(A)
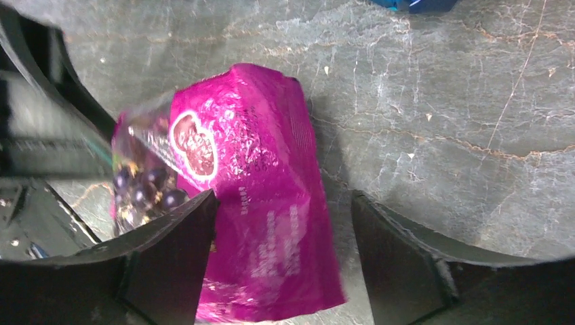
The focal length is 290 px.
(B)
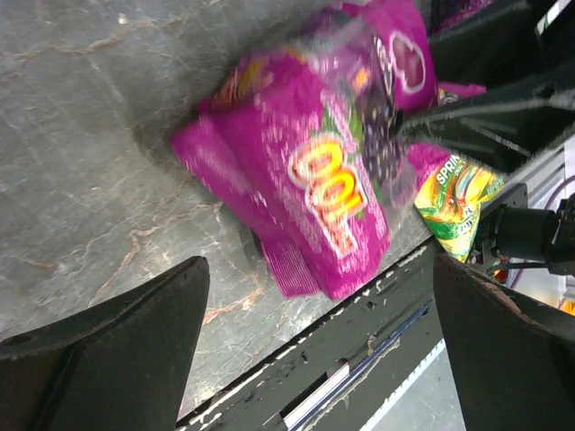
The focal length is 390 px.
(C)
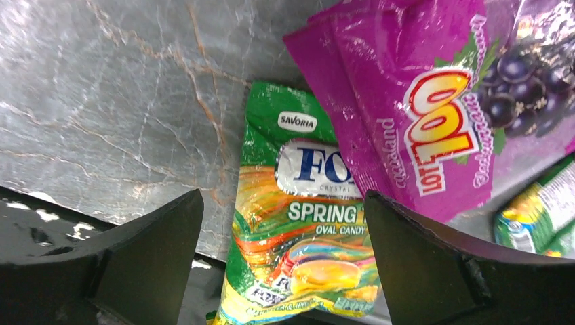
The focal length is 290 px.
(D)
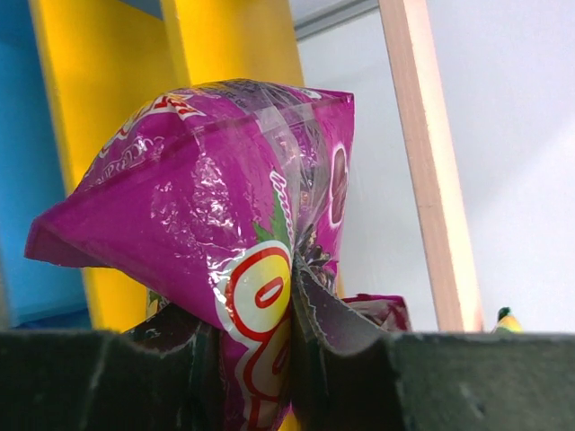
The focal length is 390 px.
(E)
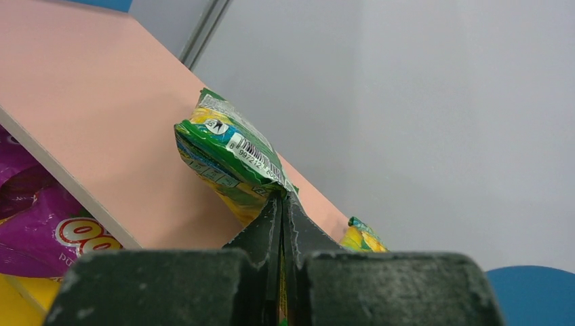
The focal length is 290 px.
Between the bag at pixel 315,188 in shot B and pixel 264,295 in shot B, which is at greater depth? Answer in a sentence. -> Looking at the bag at pixel 315,188 in shot B and pixel 264,295 in shot B, the one further back is pixel 264,295 in shot B.
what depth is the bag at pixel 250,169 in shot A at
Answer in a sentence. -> The distance between the camera and the bag at pixel 250,169 in shot A comes out to 13.4 cm.
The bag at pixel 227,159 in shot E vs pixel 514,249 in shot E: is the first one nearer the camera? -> Yes.
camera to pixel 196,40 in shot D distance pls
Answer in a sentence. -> The z-distance from the camera to pixel 196,40 in shot D is 25.5 cm.
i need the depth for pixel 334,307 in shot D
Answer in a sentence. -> Pixel 334,307 in shot D sits 9.2 cm from the camera.
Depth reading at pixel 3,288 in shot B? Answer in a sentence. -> The photo places pixel 3,288 in shot B at a depth of 17.4 cm.
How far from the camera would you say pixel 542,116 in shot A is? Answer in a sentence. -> From where the picture was taken, pixel 542,116 in shot A is about 14.3 cm away.
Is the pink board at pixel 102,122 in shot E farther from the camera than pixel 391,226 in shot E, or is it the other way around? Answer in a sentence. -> Comparing the pink board at pixel 102,122 in shot E with pixel 391,226 in shot E, the object at greater depth is pixel 391,226 in shot E.
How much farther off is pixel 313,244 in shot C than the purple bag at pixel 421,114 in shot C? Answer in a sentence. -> The range offset of pixel 313,244 in shot C beyond the purple bag at pixel 421,114 in shot C is 5.4 cm.
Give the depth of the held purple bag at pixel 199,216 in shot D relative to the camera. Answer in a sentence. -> The distance between the lens and the held purple bag at pixel 199,216 in shot D is 8.2 cm.
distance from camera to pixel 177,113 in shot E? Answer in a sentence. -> The distance between the lens and pixel 177,113 in shot E is 26.5 cm.
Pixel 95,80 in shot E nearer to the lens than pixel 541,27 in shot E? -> Yes.
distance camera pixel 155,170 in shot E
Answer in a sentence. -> From the look of it, pixel 155,170 in shot E is 20.3 cm from the camera.
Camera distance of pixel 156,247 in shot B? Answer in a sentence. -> Pixel 156,247 in shot B appears at a camera distance of 21.3 cm.
